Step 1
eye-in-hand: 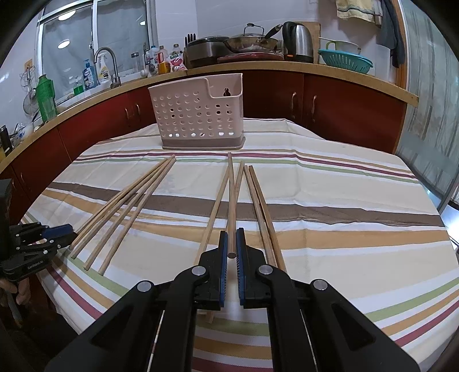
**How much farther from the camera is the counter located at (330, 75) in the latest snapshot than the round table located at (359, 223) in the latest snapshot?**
9.2 inches

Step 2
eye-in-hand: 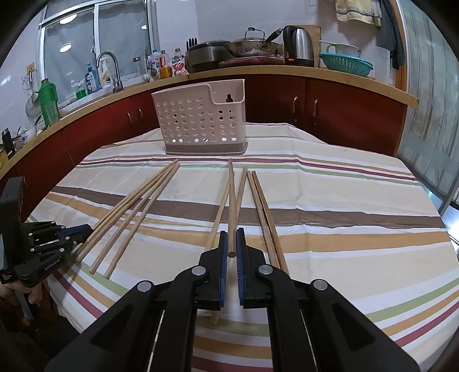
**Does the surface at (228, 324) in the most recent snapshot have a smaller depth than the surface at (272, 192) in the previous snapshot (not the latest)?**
Yes

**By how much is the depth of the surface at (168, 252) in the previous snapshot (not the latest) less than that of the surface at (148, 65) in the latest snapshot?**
33.1 inches

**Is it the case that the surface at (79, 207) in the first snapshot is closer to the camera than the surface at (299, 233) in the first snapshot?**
No

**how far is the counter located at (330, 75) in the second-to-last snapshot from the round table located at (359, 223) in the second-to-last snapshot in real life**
20.2 inches

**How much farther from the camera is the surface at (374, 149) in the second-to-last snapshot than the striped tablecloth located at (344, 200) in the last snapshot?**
4.2 inches

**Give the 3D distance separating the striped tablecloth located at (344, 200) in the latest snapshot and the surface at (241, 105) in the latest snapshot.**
9.3 inches

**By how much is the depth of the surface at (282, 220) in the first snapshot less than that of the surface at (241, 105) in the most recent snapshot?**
3.7 inches

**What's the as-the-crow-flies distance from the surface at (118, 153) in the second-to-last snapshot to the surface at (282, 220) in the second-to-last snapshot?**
17.0 inches

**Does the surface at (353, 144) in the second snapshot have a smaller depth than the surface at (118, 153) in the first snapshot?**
No

